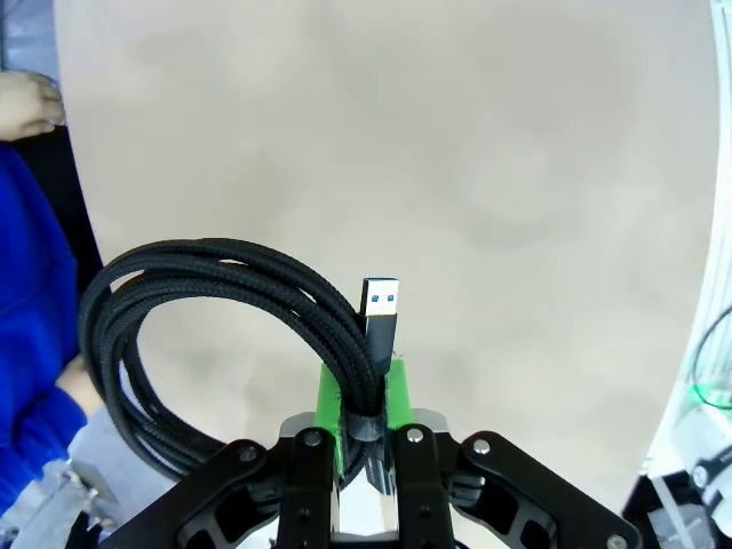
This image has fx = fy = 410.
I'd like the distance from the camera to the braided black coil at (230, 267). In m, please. Maybe 0.12 m.
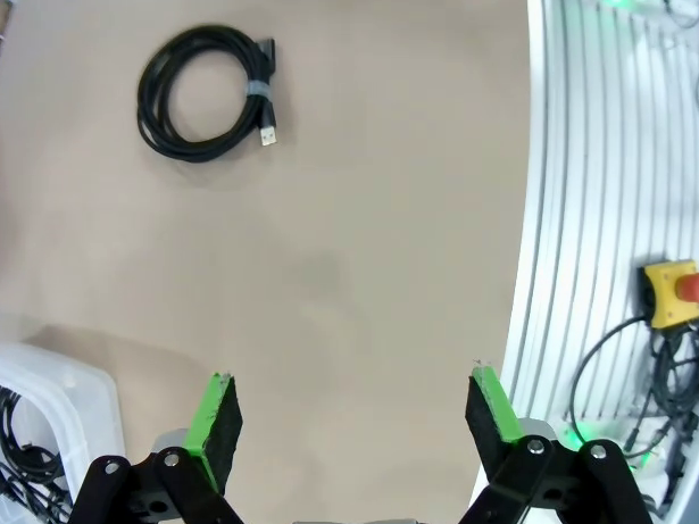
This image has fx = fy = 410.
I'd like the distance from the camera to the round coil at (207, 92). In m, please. Maybe 0.32 m.
